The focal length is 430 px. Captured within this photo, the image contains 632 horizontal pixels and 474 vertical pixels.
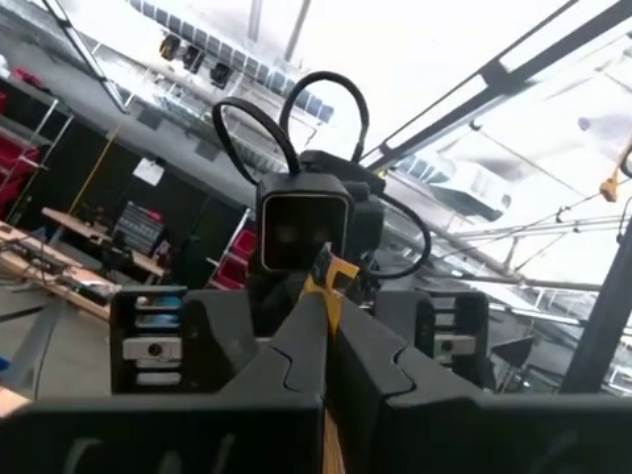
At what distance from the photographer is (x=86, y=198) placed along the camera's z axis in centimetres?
415.8

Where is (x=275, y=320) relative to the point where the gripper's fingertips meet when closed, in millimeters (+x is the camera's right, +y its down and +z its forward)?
(-22, 21, 97)

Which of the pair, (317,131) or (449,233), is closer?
(317,131)

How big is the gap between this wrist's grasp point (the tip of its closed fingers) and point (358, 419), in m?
0.039

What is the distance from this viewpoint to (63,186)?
13.325ft

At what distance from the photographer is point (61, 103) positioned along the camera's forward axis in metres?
4.275

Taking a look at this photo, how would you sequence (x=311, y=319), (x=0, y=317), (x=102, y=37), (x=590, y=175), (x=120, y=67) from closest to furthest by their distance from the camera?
1. (x=311, y=319)
2. (x=0, y=317)
3. (x=590, y=175)
4. (x=102, y=37)
5. (x=120, y=67)

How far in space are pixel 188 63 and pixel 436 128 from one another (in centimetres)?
281.0

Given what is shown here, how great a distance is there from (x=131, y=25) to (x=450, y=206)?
3644 millimetres

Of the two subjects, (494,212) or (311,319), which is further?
(494,212)

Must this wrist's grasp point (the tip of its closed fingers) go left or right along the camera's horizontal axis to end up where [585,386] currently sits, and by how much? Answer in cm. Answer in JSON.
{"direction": "right", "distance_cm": 35.5}

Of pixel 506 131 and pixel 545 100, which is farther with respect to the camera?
pixel 506 131

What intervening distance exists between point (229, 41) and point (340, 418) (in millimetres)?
4095

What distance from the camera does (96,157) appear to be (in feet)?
13.816

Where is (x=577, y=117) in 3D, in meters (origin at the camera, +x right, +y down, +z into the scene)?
(1.753, -0.802, 2.983)

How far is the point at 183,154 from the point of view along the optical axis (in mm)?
4543

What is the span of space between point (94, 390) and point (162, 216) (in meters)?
2.073

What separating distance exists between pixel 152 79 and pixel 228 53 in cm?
112.2

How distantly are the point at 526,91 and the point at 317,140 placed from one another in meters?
2.485

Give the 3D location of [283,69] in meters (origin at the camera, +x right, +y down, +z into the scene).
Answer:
(-0.291, -1.482, 3.761)

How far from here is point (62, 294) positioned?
1558 millimetres

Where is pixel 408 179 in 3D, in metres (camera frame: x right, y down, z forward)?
(0.945, -0.589, 4.472)

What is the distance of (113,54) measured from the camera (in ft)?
14.119

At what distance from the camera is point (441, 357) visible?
21.5cm

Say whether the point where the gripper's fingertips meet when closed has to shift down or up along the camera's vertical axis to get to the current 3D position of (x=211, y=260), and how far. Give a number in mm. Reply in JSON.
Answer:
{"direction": "down", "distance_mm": 216}

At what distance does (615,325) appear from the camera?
60.0 cm

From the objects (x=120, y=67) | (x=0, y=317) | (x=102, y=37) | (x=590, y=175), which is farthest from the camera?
(x=120, y=67)
